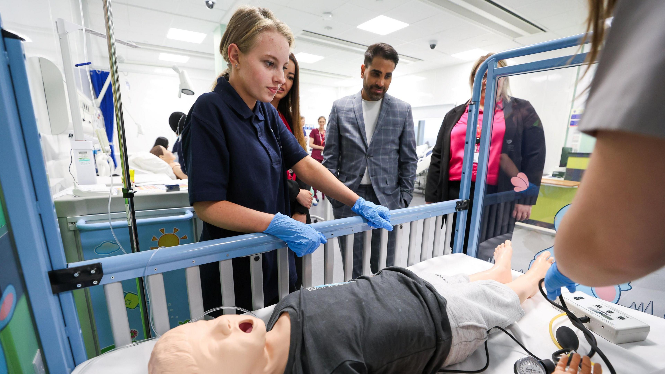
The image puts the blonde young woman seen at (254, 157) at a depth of 39 inches.
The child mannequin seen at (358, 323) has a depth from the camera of 33 inches.
